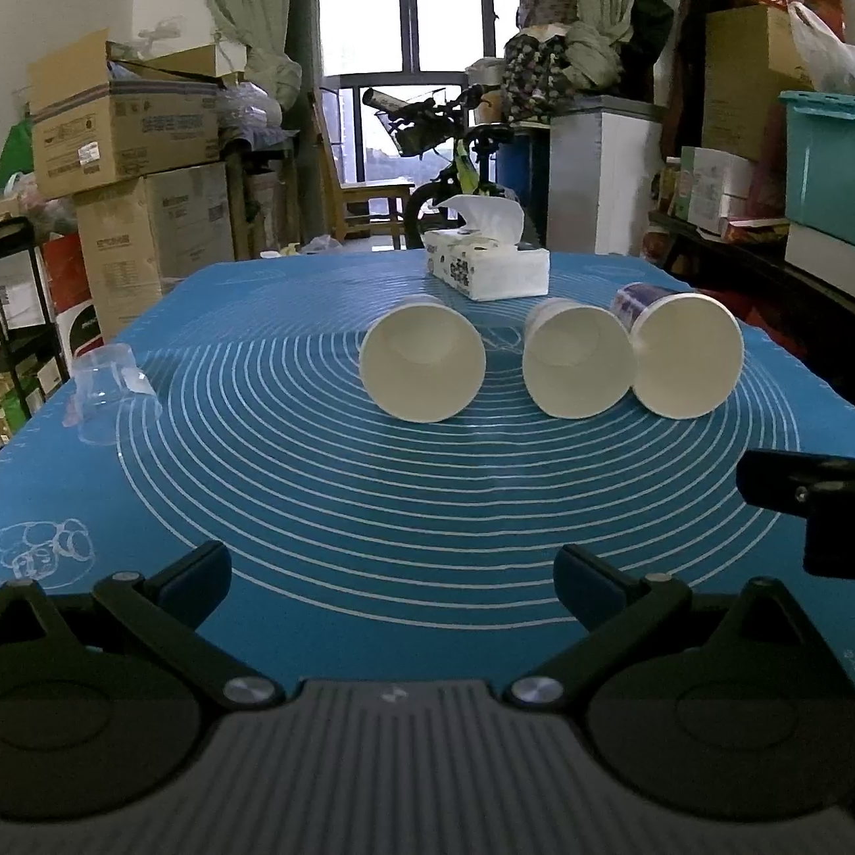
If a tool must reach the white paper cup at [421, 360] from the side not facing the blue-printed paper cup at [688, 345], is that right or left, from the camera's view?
left

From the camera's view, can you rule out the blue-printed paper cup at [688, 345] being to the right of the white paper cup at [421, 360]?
no

